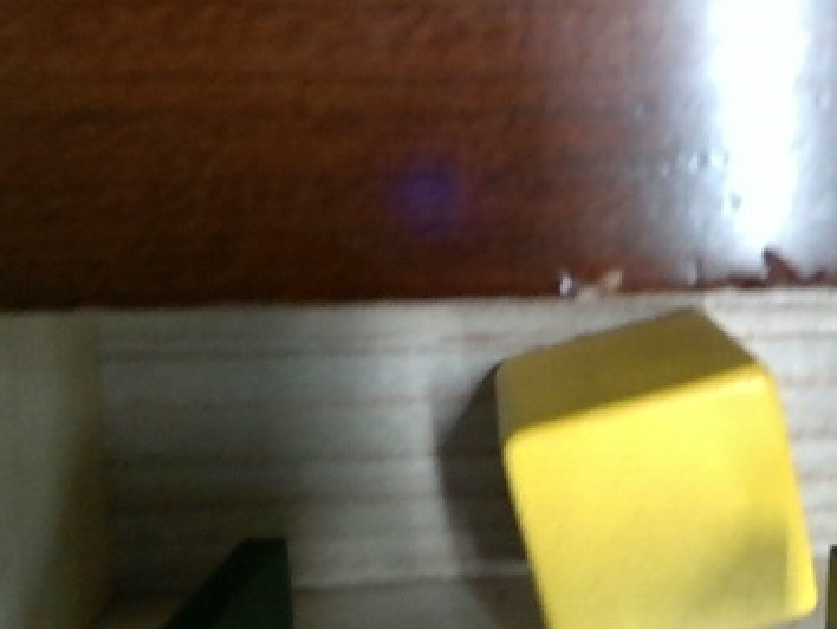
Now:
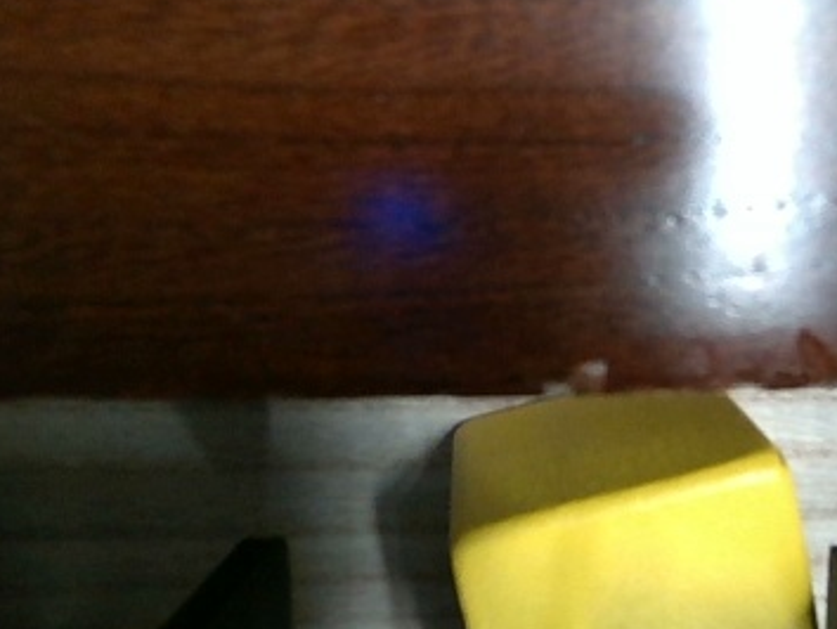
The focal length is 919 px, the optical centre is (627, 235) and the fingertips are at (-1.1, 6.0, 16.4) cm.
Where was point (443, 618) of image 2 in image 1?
[490, 528]
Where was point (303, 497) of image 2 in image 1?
[371, 428]
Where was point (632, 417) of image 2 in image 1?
[645, 347]
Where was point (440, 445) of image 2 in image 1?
[483, 382]
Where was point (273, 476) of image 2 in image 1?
[345, 410]
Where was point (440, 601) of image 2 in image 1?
[487, 514]
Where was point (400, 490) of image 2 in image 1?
[451, 420]
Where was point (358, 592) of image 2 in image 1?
[418, 508]
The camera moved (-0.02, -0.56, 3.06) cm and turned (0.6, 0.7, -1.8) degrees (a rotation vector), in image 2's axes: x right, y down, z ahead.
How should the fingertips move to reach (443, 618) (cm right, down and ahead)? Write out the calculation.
Match in image 1: (490, 528)
Lens distortion: small
Corrected for the turn = (490, 528) rotated by (-0.6, -0.7, 1.8) degrees = (469, 535)
Shift in y = 535 - 618 = -83 px
Pixels from centre = 535 - 235 = 300 px
Depth = (focal length * move down - pixels from centre * move ahead) / shift = (919 * (-0.56) - 300 * 3.06) / (-83) = (-514.64 - 918) / (-83) = -1432.64 / (-83) = 17.3 cm
Right of the camera = (x - centre x) * depth / focal length = (443 - 627) * 17.3 / 919 = -3.5 cm
Down from the camera = (y - centre y) * depth / focal length = (618 - 235) * 17.3 / 919 = 7.2 cm
From the fingertips = (right, down, depth) - fingertips = (-3.5, 7.2, 17.3) - (-1.1, 6.0, 16.4) = (-2.4, 1.2, 0.9) cm
Between the fingers? maybe
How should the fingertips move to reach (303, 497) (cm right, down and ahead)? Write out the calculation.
Match in image 1: (371, 428)
Lens distortion: small
Corrected for the turn = (371, 428) rotated by (-0.6, -0.7, 1.8) degrees = (352, 430)
Shift in y = 430 - 497 = -67 px
Pixels from centre = 430 - 235 = 195 px
Depth = (focal length * move down - pixels from centre * move ahead) / shift = (919 * (-0.56) - 195 * 3.06) / (-67) = (-514.64 - 596.7) / (-67) = -1111.34 / (-67) = 16.6 cm
Right of the camera = (x - centre x) * depth / focal length = (303 - 627) * 16.6 / 919 = -5.9 cm
Down from the camera = (y - centre y) * depth / focal length = (497 - 235) * 16.6 / 919 = 4.7 cm
From the fingertips = (right, down, depth) - fingertips = (-5.9, 4.7, 16.6) - (-1.1, 6.0, 16.4) = (-4.8, -1.3, 0.2) cm
Between the fingers? maybe
